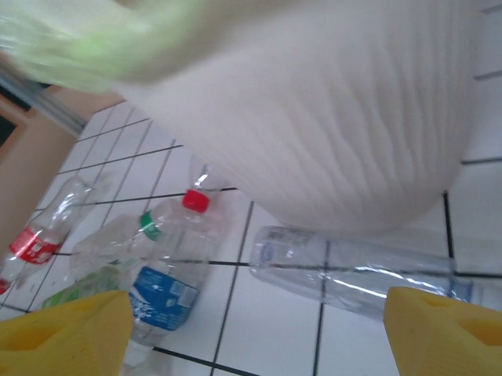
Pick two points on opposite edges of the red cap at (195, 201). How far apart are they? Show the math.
True size: about 3.1 cm
Edge pixels: (184, 195), (207, 207)
Size in pixels = sqrt((207 - 184)^2 + (207 - 195)^2) = 26 px
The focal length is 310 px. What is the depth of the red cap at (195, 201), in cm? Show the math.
Distance from the camera = focal length * true size / size in pixels = 310 * 3.1 / 26 = 37.0 cm
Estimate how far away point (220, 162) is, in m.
0.205
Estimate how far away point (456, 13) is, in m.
0.140
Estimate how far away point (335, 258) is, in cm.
28.5
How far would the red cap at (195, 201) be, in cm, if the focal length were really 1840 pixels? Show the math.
Distance from the camera = focal length * true size / size in pixels = 1840 * 3.1 / 26 = 219.4 cm
